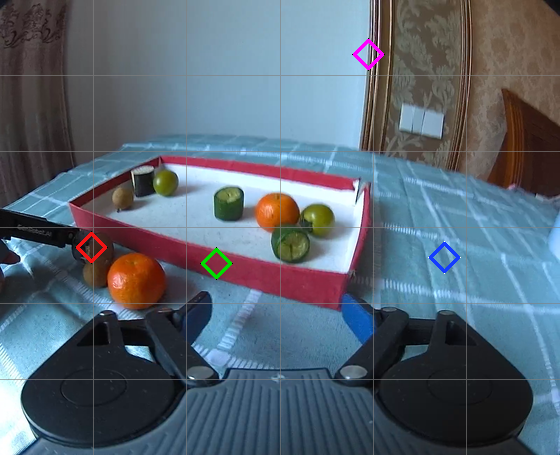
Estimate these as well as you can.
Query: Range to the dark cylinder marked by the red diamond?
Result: The dark cylinder marked by the red diamond sits about 17.9cm away.
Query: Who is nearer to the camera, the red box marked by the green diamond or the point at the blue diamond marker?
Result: The red box marked by the green diamond is the nearer one.
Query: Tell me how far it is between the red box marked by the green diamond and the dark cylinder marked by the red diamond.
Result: They're about 11.2cm apart.
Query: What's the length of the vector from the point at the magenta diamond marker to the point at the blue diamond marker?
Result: Straight line: 70.8cm.
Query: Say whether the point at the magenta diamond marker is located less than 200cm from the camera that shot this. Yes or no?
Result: Yes.
